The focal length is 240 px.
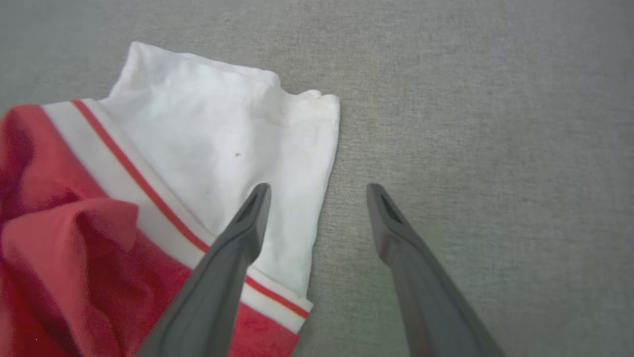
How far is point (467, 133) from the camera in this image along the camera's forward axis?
145mm

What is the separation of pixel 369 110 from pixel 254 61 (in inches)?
3.73

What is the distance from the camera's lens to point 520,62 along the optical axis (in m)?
0.16

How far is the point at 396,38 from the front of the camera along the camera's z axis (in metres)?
0.17

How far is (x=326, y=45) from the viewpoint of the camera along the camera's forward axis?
0.18m

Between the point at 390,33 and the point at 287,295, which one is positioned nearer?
the point at 287,295

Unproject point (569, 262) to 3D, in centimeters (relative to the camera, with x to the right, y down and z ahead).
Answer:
(13.4, 4.6, 12.0)

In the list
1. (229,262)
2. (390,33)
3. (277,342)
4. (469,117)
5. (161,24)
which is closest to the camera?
(229,262)

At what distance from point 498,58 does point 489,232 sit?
4.72 inches

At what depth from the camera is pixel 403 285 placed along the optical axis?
0.07m

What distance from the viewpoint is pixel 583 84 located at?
149 millimetres

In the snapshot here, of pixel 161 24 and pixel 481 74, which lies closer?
pixel 481 74

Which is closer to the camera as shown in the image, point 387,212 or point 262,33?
point 387,212

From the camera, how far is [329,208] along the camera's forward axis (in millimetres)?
141

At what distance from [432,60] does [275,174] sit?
0.432 ft

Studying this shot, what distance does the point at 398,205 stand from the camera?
0.452 feet

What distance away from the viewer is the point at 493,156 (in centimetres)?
14.0

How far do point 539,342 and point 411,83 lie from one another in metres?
0.16

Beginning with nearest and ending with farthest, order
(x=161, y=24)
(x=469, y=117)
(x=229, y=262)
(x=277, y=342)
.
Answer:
(x=229, y=262) → (x=277, y=342) → (x=469, y=117) → (x=161, y=24)

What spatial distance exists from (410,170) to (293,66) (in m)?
0.11

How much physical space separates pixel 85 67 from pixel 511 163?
338 millimetres

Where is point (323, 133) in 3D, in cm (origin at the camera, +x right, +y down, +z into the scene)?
(0.5, -2.6, 14.9)

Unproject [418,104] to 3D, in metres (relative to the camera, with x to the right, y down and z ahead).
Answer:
(0.066, -0.046, 0.154)
